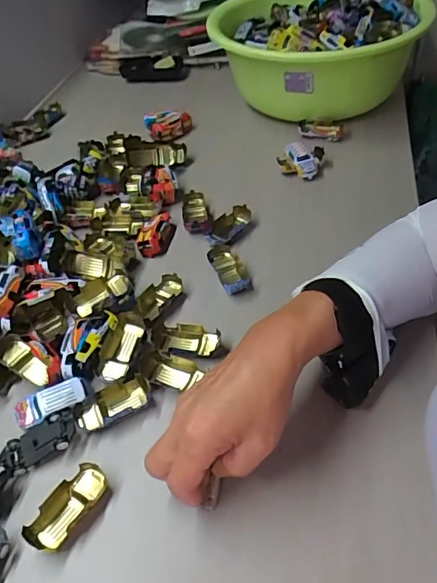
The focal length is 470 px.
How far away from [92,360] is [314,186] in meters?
0.37

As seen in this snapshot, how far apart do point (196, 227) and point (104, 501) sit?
317 millimetres

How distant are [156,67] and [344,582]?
90.0 centimetres

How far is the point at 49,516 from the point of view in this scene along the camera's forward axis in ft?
1.15

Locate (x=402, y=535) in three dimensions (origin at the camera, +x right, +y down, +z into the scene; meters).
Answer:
(0.121, 0.161, 0.298)

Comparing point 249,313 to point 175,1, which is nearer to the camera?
point 249,313

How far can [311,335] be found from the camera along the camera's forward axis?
12.88 inches

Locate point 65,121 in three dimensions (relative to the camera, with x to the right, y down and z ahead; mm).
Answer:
(-270, -301, 868)

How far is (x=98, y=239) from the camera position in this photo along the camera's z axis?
0.57 meters

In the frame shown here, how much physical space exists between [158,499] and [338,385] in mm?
163

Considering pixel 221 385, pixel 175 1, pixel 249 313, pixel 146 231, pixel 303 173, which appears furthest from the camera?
pixel 175 1

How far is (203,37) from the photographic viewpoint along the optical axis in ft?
3.02

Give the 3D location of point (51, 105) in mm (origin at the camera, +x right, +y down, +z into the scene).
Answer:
(-294, -328, 869)

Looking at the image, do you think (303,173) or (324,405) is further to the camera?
(303,173)

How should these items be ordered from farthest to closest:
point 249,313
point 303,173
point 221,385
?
1. point 303,173
2. point 249,313
3. point 221,385

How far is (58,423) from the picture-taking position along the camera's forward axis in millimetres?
390

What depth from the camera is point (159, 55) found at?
37.11 inches

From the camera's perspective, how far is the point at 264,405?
0.990ft

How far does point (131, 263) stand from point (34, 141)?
382mm

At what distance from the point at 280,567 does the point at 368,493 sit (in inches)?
3.10

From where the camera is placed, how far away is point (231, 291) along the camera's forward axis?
19.12 inches

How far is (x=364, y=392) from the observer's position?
0.37 meters

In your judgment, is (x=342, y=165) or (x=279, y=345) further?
(x=342, y=165)
